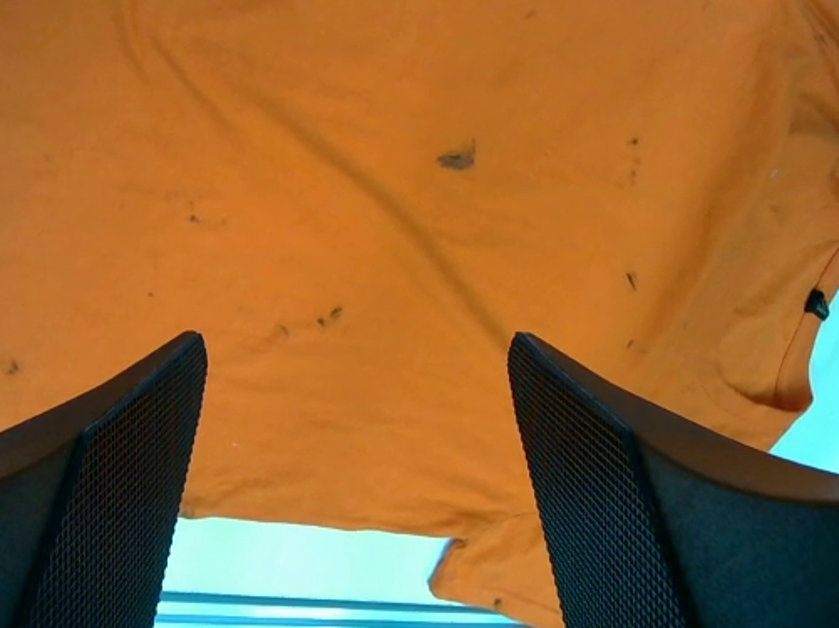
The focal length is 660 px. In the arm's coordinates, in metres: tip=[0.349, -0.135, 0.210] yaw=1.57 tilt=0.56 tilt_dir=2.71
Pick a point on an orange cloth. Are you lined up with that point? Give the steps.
Orange cloth: at (362, 121)
Going straight down, the gripper lands at: (257, 165)
Error right in the picture ≈ 0.053 m
Error up in the picture ≈ 0.019 m
Picture right, in the arm's axes = (cos(yaw), sin(yaw)) = (cos(1.57), sin(1.57)) = (0.001, 1.000)
Picture up, in the arm's axes = (-sin(yaw), cos(yaw)) = (-1.000, 0.001)
Move = error right × picture right + error up × picture up = 0.053 × (0.001, 1.000) + 0.019 × (-1.000, 0.001) = (-0.019, 0.053) m
Goal = tip + move = (0.349, -0.135) + (-0.019, 0.053) = (0.330, -0.082) m
Length of the move = √((-0.019)² + 0.053²) = 0.056 m
Lined up (within 0.02 m)? 0.056 ≥ 0.02, so no
